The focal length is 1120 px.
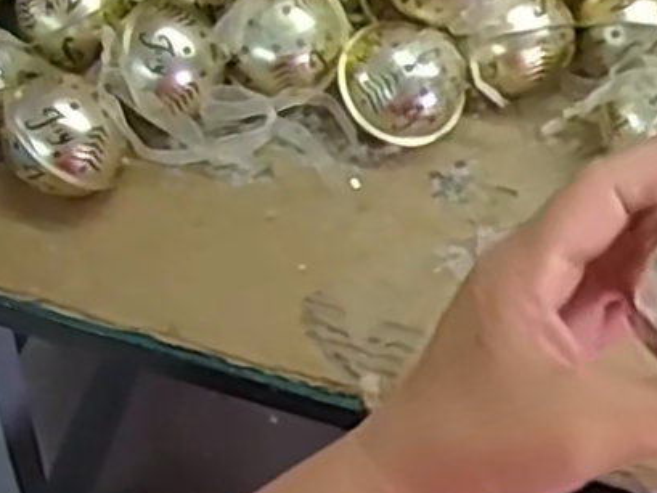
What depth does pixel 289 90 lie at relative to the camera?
1.762 feet

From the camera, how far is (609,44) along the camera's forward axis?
0.558 meters

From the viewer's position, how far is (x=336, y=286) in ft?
1.662

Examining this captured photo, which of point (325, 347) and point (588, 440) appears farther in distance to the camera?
point (325, 347)

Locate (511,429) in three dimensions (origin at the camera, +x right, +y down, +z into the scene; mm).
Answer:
(50, 50, 316)

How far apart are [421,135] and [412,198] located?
30mm

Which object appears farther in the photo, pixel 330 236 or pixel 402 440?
pixel 330 236

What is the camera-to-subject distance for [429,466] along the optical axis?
322 mm

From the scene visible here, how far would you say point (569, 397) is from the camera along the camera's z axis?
12.35 inches

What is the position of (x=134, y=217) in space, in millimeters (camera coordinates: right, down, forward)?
(-92, -14, 520)

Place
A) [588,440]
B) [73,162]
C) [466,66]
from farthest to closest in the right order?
1. [466,66]
2. [73,162]
3. [588,440]

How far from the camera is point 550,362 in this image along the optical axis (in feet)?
1.034

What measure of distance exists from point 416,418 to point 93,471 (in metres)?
0.886

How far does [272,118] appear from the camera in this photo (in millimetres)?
537

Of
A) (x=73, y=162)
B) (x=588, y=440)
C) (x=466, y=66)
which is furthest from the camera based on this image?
(x=466, y=66)

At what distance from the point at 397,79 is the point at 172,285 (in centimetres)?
14.1

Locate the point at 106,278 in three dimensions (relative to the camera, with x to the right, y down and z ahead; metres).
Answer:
(-0.100, 0.015, 0.496)

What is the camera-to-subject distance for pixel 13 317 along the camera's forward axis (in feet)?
1.590

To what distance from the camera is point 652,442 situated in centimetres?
30.9

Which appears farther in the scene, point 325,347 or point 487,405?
point 325,347

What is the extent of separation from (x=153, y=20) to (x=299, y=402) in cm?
18.8

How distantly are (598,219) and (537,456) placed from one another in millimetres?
67

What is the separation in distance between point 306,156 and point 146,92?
8.4 centimetres
